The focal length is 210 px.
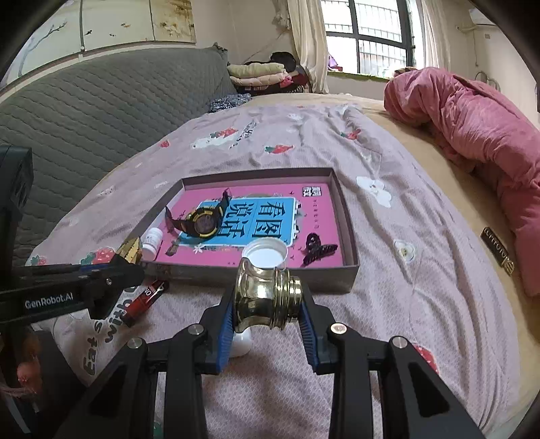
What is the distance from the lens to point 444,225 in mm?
232

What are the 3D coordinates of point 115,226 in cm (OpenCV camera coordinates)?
(-31.0, -1.9, 33.7)

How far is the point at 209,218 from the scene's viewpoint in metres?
0.267

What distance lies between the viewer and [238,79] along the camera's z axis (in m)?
1.471

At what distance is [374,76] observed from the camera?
1866 millimetres

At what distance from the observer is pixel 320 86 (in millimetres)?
1926

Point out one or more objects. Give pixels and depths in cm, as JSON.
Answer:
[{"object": "brass fitting", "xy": [267, 299], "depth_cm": 9.5}]

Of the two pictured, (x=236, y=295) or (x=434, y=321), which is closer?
(x=236, y=295)

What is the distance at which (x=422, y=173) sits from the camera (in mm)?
382

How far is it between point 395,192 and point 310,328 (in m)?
0.352

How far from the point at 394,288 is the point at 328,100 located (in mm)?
1377

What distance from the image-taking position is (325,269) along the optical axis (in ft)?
0.593

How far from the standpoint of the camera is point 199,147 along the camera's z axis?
1.895 ft

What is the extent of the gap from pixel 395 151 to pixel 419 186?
0.161 m

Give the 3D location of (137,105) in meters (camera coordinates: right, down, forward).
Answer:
(-0.606, -0.605, 0.675)

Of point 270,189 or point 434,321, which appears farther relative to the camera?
point 270,189

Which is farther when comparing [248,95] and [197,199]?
[248,95]

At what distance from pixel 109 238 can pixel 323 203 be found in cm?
39.7
